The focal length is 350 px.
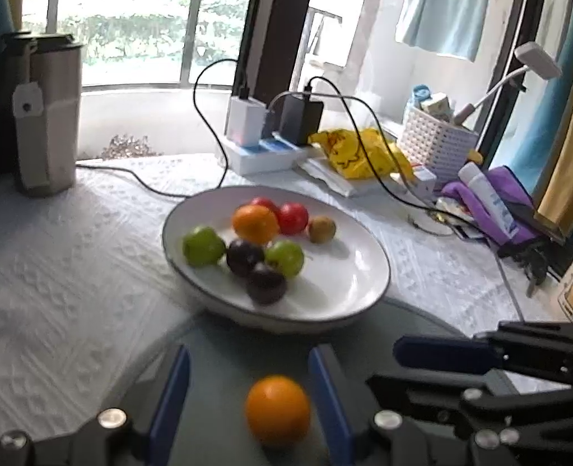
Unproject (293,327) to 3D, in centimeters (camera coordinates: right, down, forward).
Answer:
(0.4, 5.4, 19.2)

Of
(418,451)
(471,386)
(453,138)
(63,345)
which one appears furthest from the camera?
(453,138)

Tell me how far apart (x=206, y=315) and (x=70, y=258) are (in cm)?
11.9

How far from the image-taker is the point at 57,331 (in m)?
0.17

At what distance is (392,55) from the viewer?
1.84 meters

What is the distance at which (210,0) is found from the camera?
1.57 m

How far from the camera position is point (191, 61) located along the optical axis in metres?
1.75

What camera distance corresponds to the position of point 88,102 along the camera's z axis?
1.38 meters

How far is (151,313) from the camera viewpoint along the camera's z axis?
0.21 metres

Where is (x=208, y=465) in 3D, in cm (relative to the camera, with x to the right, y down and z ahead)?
(-3.6, 11.2, 13.5)

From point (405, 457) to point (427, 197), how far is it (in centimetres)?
47.4

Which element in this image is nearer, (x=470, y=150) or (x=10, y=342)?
(x=10, y=342)

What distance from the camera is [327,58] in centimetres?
200.2

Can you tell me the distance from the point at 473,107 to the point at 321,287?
17.27 inches

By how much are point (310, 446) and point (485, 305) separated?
0.25m

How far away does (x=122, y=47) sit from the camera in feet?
4.89

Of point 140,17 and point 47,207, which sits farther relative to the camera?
point 140,17

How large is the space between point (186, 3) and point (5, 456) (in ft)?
6.67

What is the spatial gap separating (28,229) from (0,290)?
0.08 m

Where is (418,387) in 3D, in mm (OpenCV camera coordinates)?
(56, 61, 122)

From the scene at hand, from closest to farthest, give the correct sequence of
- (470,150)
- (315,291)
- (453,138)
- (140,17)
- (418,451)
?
(418,451)
(315,291)
(453,138)
(470,150)
(140,17)

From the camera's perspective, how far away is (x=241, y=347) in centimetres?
20.3

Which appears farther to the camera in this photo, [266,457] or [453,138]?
[453,138]
